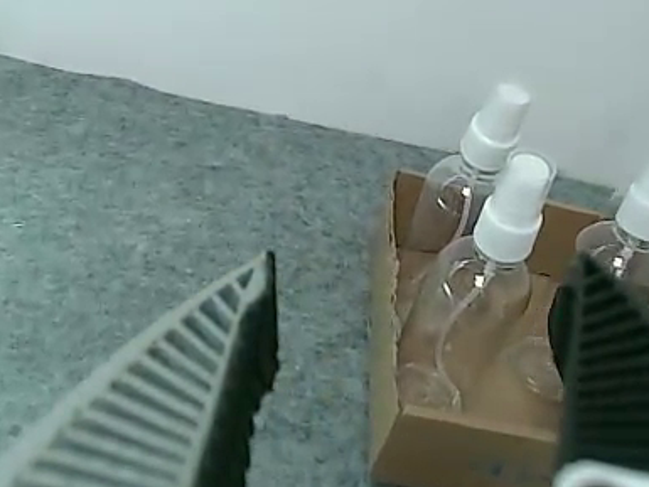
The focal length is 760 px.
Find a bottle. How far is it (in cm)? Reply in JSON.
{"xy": [479, 285], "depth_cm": 30.7}
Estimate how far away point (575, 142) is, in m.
0.545
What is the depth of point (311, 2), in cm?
48.5
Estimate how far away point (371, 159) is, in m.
0.519
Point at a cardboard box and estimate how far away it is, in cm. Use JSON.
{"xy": [493, 454], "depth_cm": 30.3}
